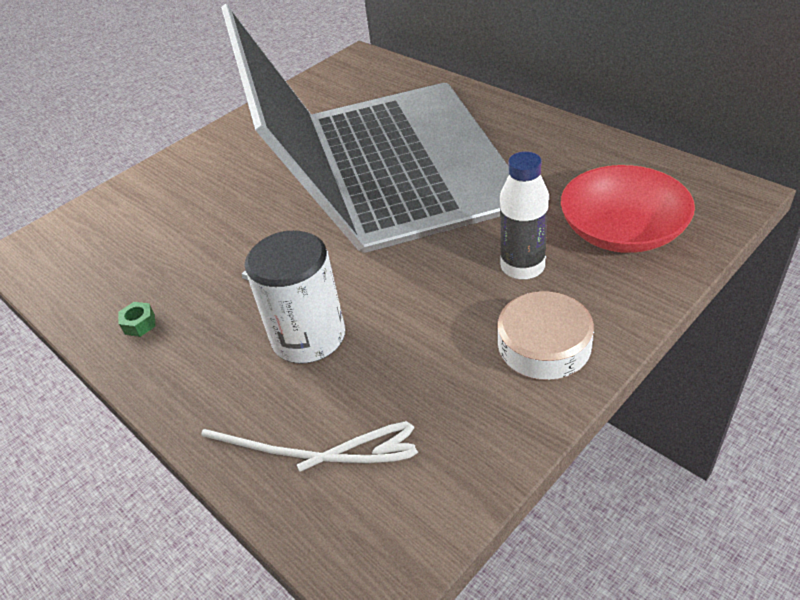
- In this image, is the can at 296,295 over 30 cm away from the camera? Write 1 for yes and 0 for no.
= 1
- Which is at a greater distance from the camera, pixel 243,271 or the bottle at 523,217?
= pixel 243,271
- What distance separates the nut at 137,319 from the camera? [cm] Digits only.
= 73.4
